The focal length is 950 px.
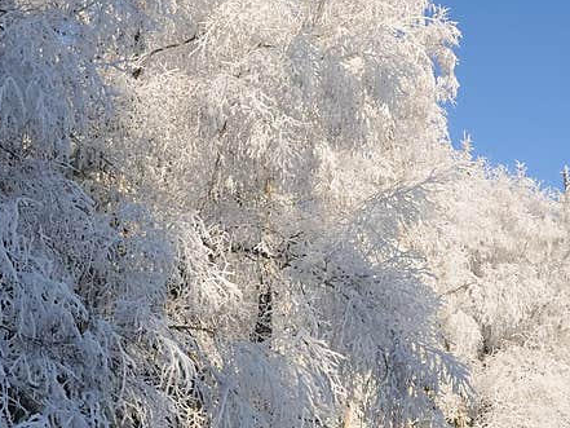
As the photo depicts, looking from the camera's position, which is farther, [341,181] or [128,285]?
[341,181]

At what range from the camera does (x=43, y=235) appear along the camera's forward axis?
6387mm

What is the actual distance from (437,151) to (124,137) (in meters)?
7.45

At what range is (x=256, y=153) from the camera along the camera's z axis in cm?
901

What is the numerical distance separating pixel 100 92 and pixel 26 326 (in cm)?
188

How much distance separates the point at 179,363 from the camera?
7447 mm

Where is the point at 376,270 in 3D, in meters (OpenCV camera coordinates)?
(0.90, 0.56, 9.25)

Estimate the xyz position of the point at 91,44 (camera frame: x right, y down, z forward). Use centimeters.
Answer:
(-140, -122, 687)

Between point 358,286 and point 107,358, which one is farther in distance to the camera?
point 358,286

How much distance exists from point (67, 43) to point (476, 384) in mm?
11342

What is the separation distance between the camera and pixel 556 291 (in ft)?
60.4

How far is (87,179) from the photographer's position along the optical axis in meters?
8.23

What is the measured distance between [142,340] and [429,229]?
660cm

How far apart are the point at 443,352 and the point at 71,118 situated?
14.3 feet

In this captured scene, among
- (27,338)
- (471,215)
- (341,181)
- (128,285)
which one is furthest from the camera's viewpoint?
(471,215)

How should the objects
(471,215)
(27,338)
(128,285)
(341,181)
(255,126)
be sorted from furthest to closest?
(471,215) > (341,181) > (255,126) > (128,285) > (27,338)

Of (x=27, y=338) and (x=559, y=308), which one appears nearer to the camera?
(x=27, y=338)

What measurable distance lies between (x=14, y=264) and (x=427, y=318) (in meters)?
4.70

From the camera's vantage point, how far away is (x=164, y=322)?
7209 millimetres

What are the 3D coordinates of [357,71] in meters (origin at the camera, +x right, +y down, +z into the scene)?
(0.75, -1.48, 10.00)

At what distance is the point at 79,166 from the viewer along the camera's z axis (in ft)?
26.2

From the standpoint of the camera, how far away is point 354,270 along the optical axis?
9.25m

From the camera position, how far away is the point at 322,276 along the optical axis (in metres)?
9.35
